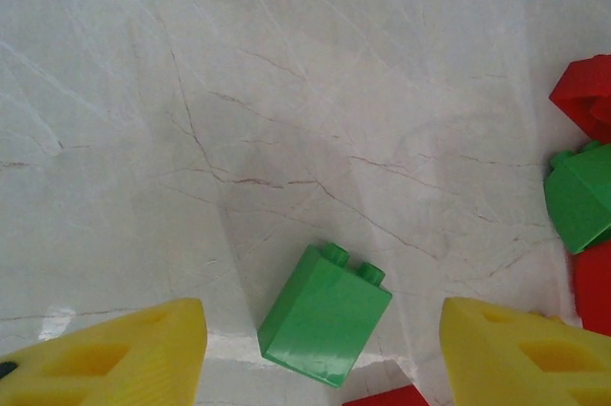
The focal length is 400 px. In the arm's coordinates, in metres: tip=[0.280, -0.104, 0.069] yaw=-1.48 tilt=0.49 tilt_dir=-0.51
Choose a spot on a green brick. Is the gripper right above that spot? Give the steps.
Green brick: pixel (315, 332)
Where the gripper would land: (279, 258)
Offset right in the picture: about 0.009 m
Offset up in the picture: about -0.022 m
Picture right, in the arm's axes = (cos(yaw), sin(yaw)) = (cos(-1.48), sin(-1.48)) = (0.091, -0.996)
Picture up, in the arm's axes = (-sin(yaw), cos(yaw)) = (0.996, 0.091)
Move = offset right * picture right + offset up * picture up = 0.009 * (0.091, -0.996) + (-0.022) * (0.996, 0.091) = (-0.021, -0.011) m
Target = tip + move = (0.280, -0.104) + (-0.021, -0.011) = (0.259, -0.115) m
Distance to move = sqrt((-0.021)^2 + (-0.011)^2) = 0.024 m
Lined up (within 0.02 m)? 0.024 >= 0.02, so no
